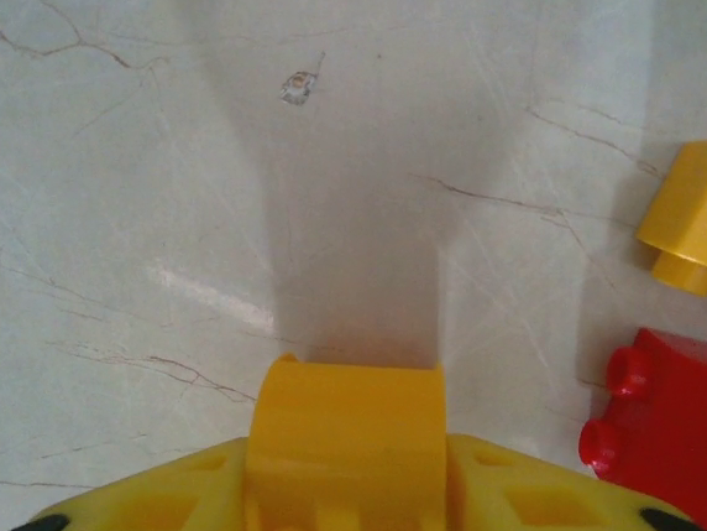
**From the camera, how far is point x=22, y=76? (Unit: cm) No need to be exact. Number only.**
11

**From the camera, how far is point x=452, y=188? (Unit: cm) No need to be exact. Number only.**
10

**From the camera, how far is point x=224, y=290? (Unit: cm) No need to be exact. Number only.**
11

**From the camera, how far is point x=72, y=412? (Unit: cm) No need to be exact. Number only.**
12

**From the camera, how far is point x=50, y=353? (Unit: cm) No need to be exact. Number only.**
12

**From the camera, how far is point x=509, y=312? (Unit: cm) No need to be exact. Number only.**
10

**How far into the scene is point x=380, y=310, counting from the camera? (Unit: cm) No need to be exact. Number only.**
10

